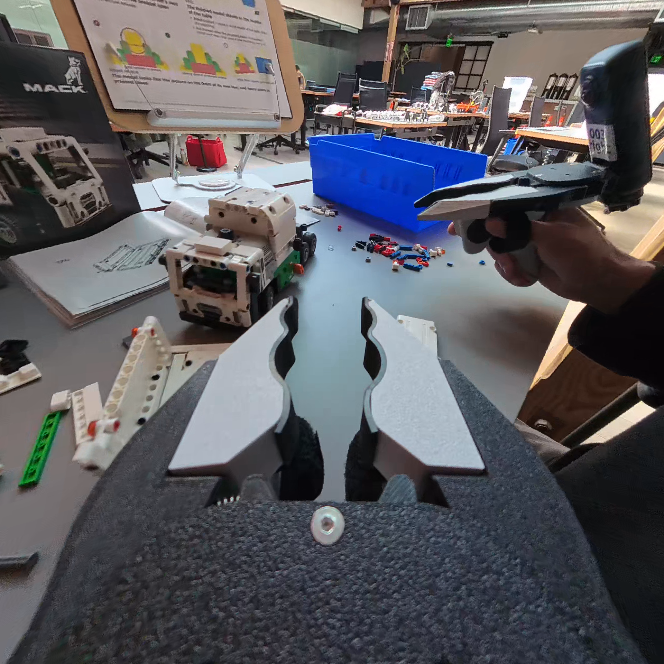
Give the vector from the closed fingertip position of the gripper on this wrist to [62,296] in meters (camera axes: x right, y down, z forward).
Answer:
(-0.269, -0.021, 0.126)

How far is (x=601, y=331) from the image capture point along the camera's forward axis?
300mm

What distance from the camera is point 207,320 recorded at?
25.2 cm

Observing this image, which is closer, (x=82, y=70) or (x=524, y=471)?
(x=524, y=471)

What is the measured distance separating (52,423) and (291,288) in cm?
22.8

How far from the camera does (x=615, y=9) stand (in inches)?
170.91

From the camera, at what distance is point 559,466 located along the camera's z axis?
28.0 centimetres

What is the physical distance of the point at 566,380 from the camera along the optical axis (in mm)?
783

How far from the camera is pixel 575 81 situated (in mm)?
4830

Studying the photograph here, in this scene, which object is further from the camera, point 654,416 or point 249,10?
point 249,10

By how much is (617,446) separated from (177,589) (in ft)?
0.965

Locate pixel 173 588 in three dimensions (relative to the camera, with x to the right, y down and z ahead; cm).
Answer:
(-2.4, 3.9, 4.3)

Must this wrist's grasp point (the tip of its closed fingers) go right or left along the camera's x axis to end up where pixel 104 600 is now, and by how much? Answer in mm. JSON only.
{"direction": "left", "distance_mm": 34}

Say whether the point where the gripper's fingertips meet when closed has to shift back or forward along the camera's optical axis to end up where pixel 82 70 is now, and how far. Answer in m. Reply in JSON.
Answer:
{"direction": "forward", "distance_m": 0.163}

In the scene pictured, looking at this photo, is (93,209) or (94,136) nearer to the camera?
(94,136)

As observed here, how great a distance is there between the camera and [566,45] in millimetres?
4999

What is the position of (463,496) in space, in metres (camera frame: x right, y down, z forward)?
(0.027, 0.034, 0.058)

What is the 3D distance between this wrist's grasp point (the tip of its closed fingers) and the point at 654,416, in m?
0.264

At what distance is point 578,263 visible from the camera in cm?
27.3

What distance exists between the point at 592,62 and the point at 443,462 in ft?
1.103

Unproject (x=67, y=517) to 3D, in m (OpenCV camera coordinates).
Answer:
(-0.142, 0.100, 0.149)

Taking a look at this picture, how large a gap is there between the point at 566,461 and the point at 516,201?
26.1cm

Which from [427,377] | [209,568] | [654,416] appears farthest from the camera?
[654,416]

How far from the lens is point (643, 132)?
0.728 feet

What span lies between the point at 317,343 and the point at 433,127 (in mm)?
4210

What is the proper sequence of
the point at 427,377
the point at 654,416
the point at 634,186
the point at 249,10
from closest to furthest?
the point at 427,377, the point at 654,416, the point at 634,186, the point at 249,10

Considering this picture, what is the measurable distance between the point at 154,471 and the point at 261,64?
2.177 ft
